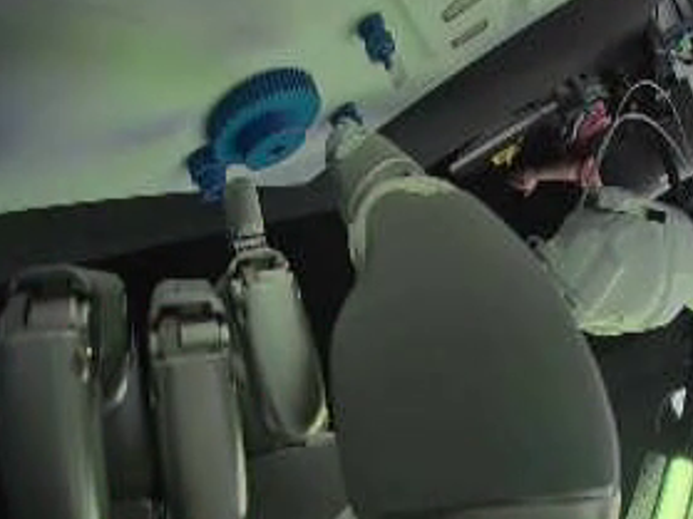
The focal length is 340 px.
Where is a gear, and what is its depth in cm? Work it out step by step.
Pixel: (264, 115)
Edge pixels: (212, 145), (319, 92)
Size in pixels = √((319 − 212)² + (145 − 92)²) = 119 px
Physical size ≈ 5.7 cm
Depth = focal length × physical size ÷ size in pixels = 340 × 5.7 ÷ 119 = 16.3 cm
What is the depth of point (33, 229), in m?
0.15
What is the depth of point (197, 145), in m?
0.17
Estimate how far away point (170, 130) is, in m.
0.14
